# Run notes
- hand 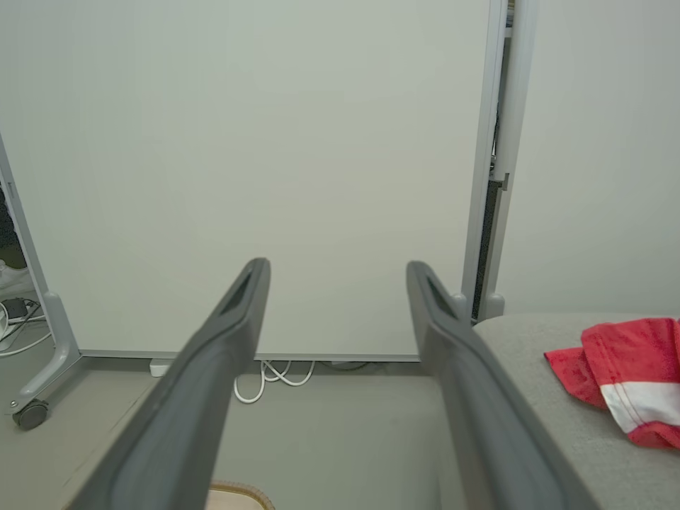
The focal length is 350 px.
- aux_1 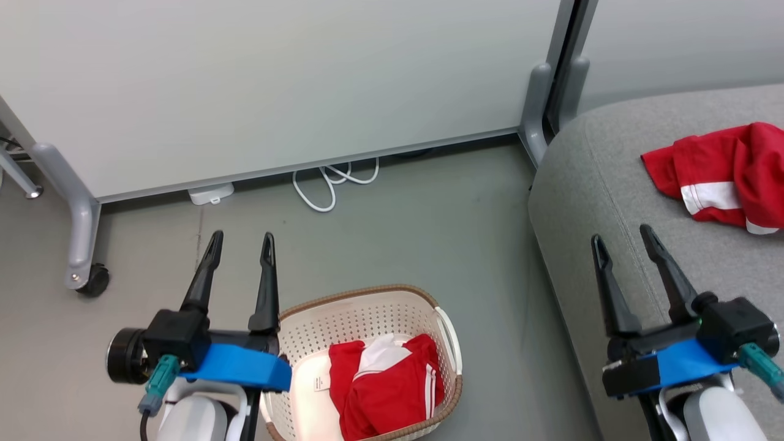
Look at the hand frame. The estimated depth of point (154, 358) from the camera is 92.0 cm.
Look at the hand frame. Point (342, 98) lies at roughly 62.7 cm from the camera.
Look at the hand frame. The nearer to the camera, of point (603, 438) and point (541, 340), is point (603, 438).
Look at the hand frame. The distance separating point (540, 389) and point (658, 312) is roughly 64.1 cm.
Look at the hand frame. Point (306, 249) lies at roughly 74.1 cm from the camera.
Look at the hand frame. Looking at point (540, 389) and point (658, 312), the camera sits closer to point (540, 389).
